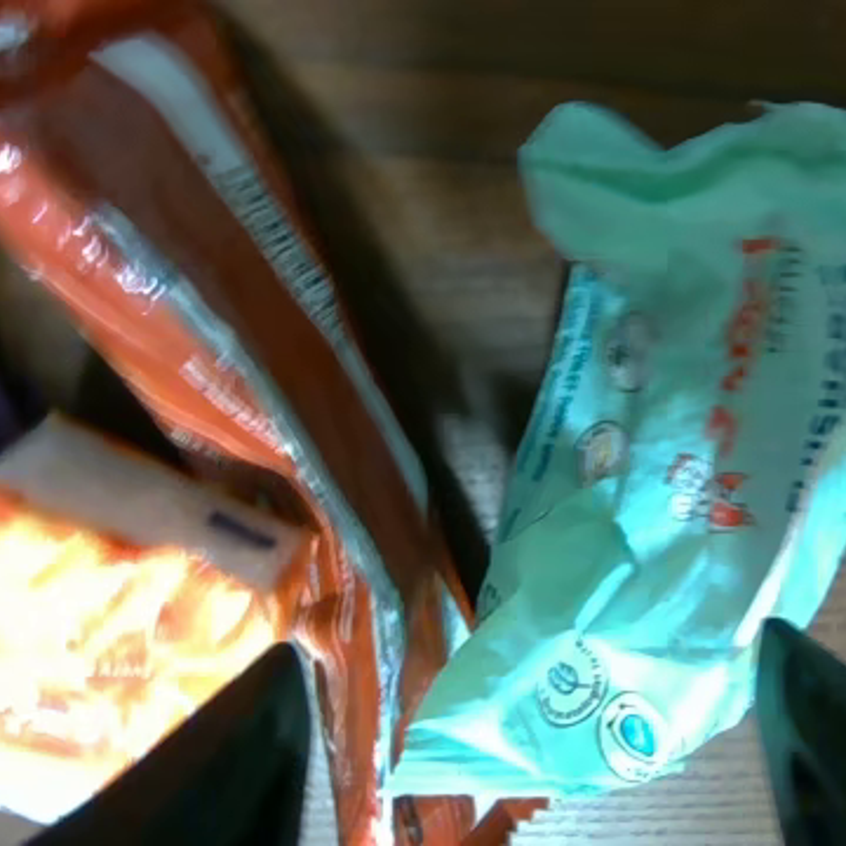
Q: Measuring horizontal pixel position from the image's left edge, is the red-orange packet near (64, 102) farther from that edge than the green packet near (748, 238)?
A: No
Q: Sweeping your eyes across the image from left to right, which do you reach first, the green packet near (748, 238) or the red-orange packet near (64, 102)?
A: The red-orange packet
